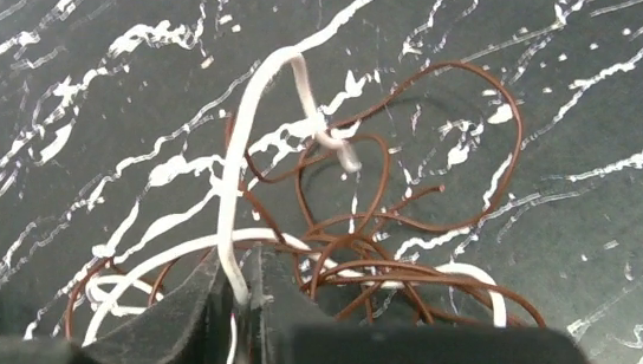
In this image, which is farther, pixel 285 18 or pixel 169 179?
pixel 285 18

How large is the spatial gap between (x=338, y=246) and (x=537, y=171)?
0.238 ft

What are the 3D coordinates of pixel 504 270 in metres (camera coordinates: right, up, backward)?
(0.058, -0.029, -0.171)

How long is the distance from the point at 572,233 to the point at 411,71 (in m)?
0.089

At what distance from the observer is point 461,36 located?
0.715 ft

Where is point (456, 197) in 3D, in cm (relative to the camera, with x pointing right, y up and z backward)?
(4.7, -0.6, -18.7)

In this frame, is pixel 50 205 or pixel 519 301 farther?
pixel 50 205

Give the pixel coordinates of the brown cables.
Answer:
(356, 244)

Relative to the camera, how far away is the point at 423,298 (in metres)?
0.174

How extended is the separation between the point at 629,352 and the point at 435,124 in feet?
0.569

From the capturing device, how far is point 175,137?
248 mm

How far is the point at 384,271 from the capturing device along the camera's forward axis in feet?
0.596

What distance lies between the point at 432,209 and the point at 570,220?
43 mm

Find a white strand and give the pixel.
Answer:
(229, 190)

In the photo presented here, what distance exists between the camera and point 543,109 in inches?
7.56

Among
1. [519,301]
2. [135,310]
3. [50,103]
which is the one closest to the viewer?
[135,310]

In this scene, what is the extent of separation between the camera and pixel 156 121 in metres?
0.258

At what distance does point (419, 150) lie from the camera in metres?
0.200

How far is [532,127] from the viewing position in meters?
0.190
